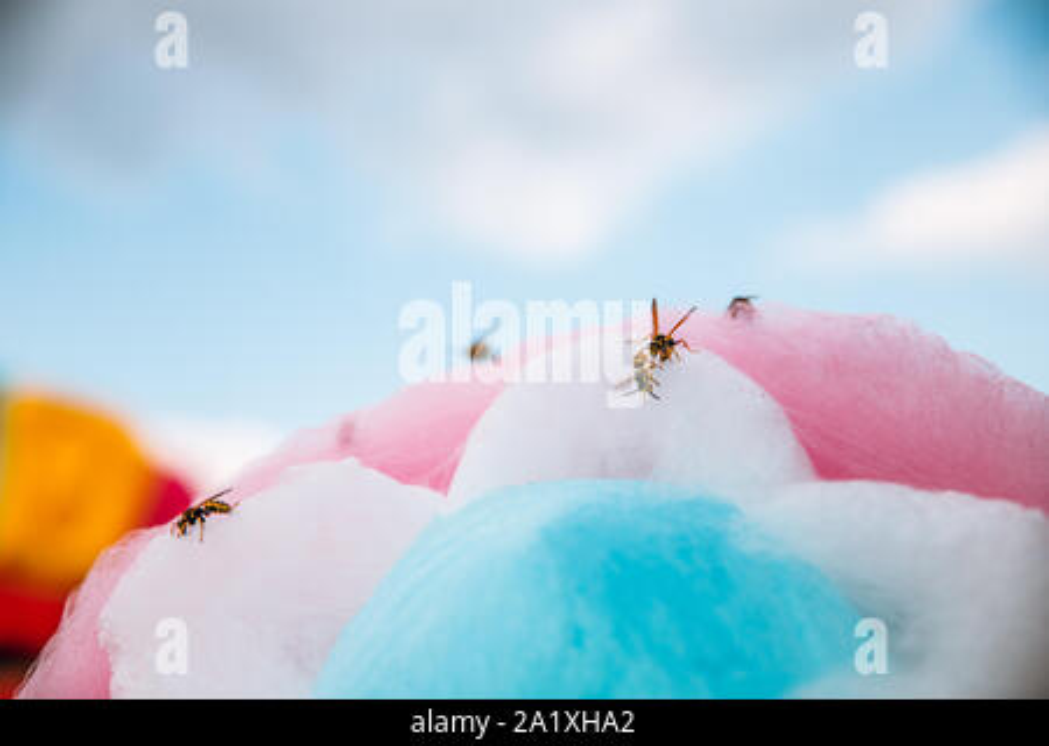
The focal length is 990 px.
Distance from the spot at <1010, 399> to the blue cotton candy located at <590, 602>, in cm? About 10.6 centimeters apart.
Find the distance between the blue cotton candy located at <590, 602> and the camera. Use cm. About 17.6 centimeters from the camera.
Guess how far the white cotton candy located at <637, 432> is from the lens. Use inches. Roughly 8.2 inches.
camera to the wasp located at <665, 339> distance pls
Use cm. The camera is 21.2 centimeters from the wasp located at <665, 339>.
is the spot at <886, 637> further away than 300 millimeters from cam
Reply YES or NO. NO
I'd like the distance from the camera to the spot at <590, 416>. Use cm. Around 20.9 centimeters.
